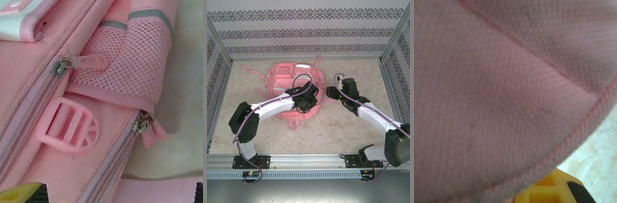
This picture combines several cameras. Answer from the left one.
How far is the loose pink strap at <165, 195> from where the picture was taken?
a) 8 cm
b) 14 cm
c) 38 cm
d) 23 cm
Answer: d
Quick one: is the plastic buckle at <67, 125> under 6.8 cm wide?
a) No
b) Yes
Answer: b
Looking at this photo, what's the depth of the plastic buckle at <67, 125>?
a) 35 cm
b) 19 cm
c) 121 cm
d) 65 cm
Answer: b
